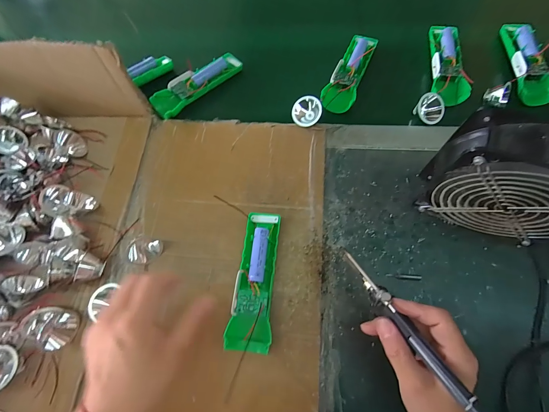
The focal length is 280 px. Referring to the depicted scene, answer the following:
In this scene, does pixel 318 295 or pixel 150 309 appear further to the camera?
pixel 318 295

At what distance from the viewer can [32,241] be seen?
0.351 meters

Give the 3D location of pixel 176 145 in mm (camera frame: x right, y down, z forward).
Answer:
(-147, -91, 421)

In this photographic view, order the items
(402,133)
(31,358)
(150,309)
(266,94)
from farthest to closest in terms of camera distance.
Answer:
1. (266,94)
2. (402,133)
3. (31,358)
4. (150,309)

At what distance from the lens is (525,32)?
38.4 cm

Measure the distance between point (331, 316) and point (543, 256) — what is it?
0.828 feet

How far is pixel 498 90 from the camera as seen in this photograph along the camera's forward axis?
36.6cm

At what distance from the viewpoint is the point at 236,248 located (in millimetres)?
365

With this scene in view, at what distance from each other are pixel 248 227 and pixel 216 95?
1.662 ft

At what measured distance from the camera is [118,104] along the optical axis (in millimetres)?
412

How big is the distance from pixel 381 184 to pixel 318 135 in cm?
11.2

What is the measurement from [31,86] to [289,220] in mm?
410

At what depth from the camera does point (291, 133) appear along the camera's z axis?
41.1 centimetres

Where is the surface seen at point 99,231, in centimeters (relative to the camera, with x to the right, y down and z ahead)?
(-23.5, 3.5, 37.8)

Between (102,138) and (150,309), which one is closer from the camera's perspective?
(150,309)

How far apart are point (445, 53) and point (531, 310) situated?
34.9 centimetres

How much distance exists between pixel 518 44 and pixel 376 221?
12.39 inches

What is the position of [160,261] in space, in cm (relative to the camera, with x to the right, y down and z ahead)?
(-14.8, 7.1, 36.3)

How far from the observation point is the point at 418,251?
351 mm

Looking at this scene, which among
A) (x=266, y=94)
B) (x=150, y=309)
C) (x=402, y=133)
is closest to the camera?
(x=150, y=309)

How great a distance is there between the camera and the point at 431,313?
25.0cm

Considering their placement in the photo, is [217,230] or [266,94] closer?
[217,230]

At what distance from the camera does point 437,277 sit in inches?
13.29
